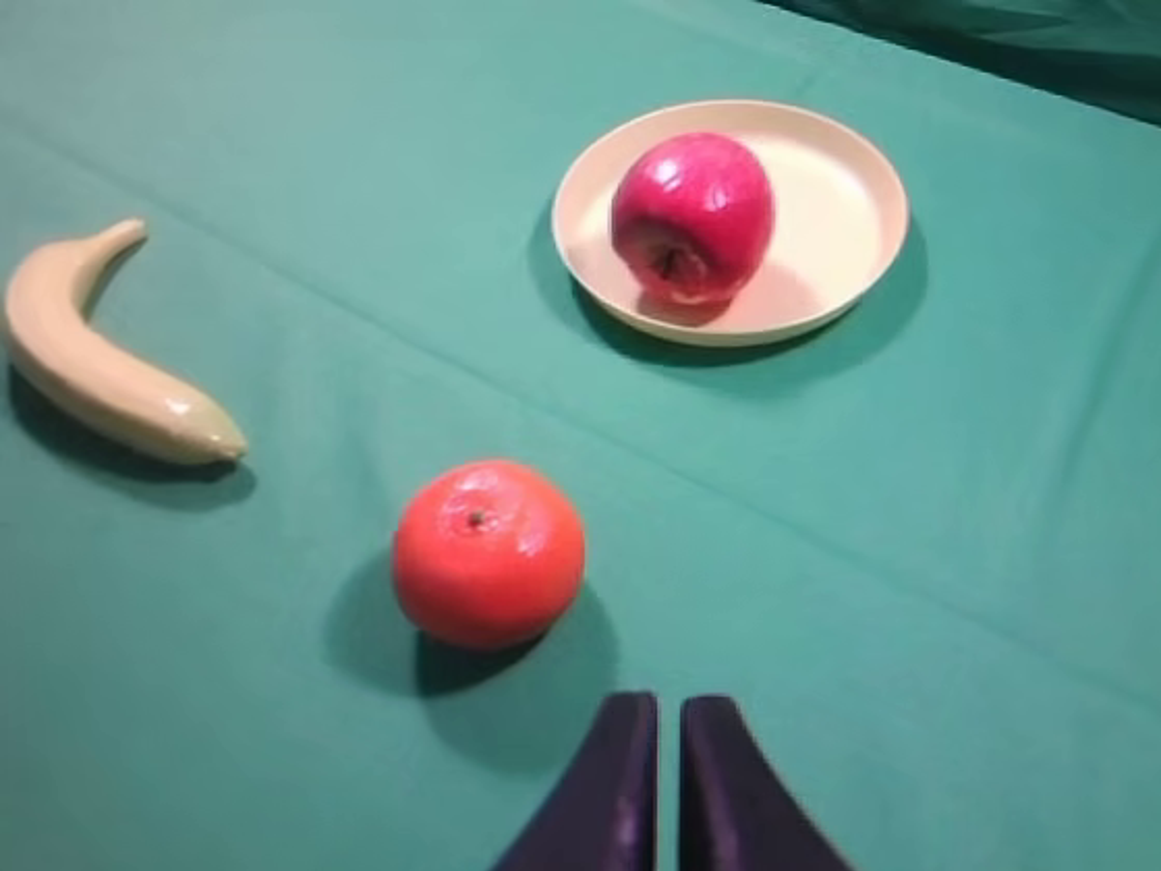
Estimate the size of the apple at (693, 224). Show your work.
Real span ≈ 8.1 cm
Edges: (693, 133), (693, 303)
Span in pixels = 303 − 133 = 170 px
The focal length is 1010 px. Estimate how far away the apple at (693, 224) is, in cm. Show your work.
Distance from the camera = focal length × real span / span in pixels = 1010 × 8.1 / 170 = 48.1 cm
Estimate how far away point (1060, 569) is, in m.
0.460
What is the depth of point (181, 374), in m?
0.518
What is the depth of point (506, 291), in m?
0.554
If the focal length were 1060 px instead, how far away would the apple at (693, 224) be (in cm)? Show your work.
Distance from the camera = focal length × real span / span in pixels = 1060 × 8.1 / 170 = 50.5 cm
